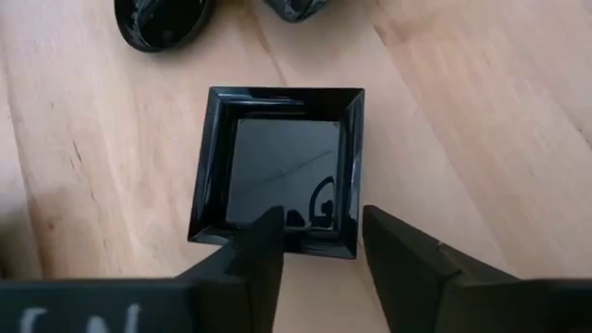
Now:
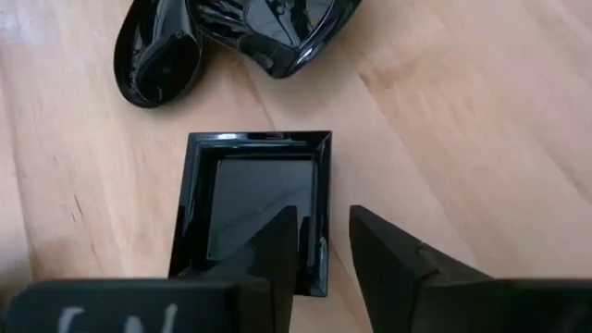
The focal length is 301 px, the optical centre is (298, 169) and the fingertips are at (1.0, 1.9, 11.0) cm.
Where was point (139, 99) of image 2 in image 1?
[141, 43]
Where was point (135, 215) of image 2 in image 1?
[136, 163]
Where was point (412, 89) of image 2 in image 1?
[428, 43]
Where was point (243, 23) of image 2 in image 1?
out of view
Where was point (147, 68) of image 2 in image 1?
[151, 11]
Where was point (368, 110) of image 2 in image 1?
[382, 64]
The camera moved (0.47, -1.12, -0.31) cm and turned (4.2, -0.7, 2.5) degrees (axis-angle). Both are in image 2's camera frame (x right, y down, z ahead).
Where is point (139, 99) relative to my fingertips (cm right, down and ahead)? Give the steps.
Match in image 1: (141, 43)
Lens distortion: small
Without the rotation = (141, 43) rotated by (-4.2, 0.7, -2.5) degrees = (145, 75)
Disparity in y = 75 - 99 = -24 px
Pixels from centre = 75 - 169 = -94 px
Depth = (focal length · move down - pixels from centre · move ahead) / disparity = (301 · (-1.12) - (-94) · (-0.31)) / (-24) = (-337.12 - 29.14) / (-24) = -366.26 / (-24) = 15.3 cm
Right of the camera = (x - centre x) · depth / focal length = (139 - 298) · 15.3 / 301 = -8.1 cm
Down from the camera = (y - centre y) · depth / focal length = (99 - 169) · 15.3 / 301 = -3.6 cm
Offset = (right, down, depth) - fingertips = (-8.1, -3.6, 15.3) - (1.0, 1.9, 11.0) = (-9.1, -5.5, 4.3) cm
Between the fingers? no
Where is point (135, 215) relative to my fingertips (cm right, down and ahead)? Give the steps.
Match in image 1: (136, 163)
Lens distortion: small
Without the rotation = (136, 163) rotated by (-4.2, 0.7, -2.5) degrees = (141, 192)
Disparity in y = 192 - 215 = -23 px
Pixels from centre = 192 - 169 = 23 px
Depth = (focal length · move down - pixels from centre · move ahead) / disparity = (301 · (-1.12) - 23 · (-0.31)) / (-23) = (-337.12 - (-7.13)) / (-23) = -329.99 / (-23) = 14.3 cm
Right of the camera = (x - centre x) · depth / focal length = (135 - 298) · 14.3 / 301 = -7.7 cm
Down from the camera = (y - centre y) · depth / focal length = (215 - 169) · 14.3 / 301 = 2.2 cm
Offset = (right, down, depth) - fingertips = (-7.7, 2.2, 14.3) - (1.0, 1.9, 11.0) = (-8.7, 0.3, 3.3) cm
Between the fingers? no
